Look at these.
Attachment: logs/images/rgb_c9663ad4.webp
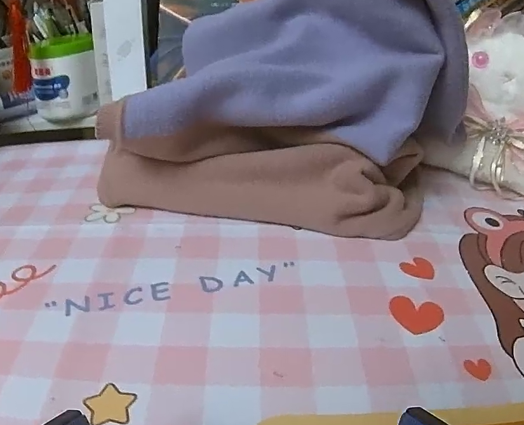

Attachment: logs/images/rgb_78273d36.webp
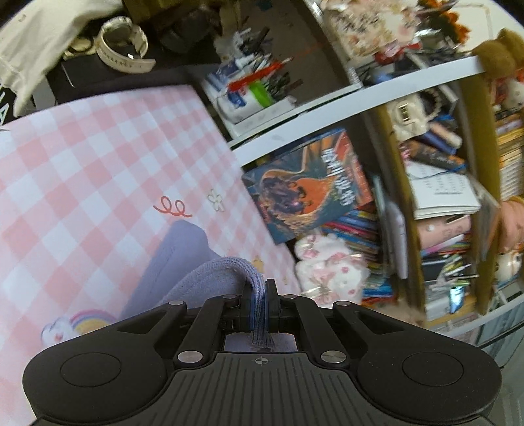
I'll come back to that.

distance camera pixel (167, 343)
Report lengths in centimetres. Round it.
7

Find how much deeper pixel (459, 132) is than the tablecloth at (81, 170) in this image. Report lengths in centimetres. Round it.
27

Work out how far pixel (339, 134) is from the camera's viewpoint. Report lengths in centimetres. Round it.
44

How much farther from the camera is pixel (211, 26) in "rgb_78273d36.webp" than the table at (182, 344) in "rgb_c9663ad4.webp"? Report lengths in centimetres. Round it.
4

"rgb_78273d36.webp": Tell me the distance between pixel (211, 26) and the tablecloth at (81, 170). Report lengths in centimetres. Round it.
29

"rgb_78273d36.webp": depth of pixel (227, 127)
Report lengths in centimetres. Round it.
52

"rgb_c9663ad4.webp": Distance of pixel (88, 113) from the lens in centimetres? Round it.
55

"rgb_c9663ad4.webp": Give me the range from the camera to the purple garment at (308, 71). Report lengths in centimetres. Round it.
33

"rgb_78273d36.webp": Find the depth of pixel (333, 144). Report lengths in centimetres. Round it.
45

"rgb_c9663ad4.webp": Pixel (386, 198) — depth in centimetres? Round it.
34

